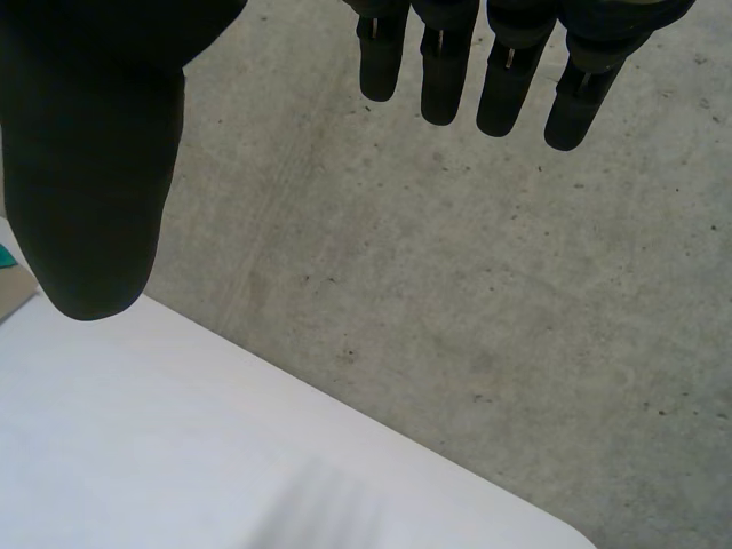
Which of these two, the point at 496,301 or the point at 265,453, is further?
the point at 496,301

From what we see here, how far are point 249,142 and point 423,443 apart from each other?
0.543 metres

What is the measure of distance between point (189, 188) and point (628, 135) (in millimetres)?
661

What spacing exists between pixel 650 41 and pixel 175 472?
30.10 inches

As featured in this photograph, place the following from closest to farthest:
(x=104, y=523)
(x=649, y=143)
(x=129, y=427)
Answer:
(x=104, y=523), (x=129, y=427), (x=649, y=143)

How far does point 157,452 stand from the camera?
41.9 centimetres

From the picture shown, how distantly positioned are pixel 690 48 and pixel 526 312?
16.11 inches

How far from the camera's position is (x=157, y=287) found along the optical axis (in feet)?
2.499

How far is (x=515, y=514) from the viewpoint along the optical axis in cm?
61.1

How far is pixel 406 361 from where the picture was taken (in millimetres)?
690

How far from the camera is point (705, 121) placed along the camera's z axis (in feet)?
1.941

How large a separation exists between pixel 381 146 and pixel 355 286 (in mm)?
214

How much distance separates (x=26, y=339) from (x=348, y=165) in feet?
1.524

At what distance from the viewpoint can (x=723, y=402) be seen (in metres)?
0.609

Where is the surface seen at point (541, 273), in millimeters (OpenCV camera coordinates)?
(257, 5, 644)

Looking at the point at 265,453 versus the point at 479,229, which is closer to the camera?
the point at 265,453

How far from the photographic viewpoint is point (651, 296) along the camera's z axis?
61.8cm

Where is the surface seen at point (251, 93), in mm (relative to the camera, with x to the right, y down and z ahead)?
(-174, -279, 707)

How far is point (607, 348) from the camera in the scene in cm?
63.3

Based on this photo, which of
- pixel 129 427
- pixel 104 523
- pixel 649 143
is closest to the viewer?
pixel 104 523

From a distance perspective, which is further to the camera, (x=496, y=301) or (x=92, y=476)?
(x=496, y=301)

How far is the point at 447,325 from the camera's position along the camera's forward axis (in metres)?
0.674

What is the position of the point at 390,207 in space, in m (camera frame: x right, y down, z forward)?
(0.043, -0.095, 0.678)
